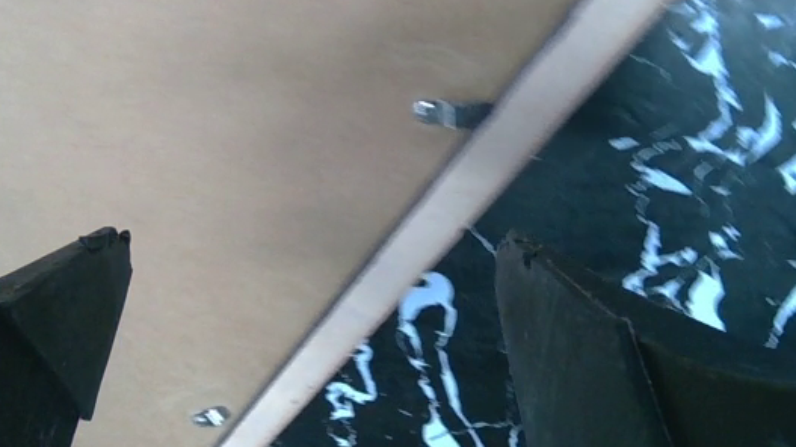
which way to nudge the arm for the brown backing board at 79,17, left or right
Left
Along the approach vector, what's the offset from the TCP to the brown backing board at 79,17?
About 97 mm
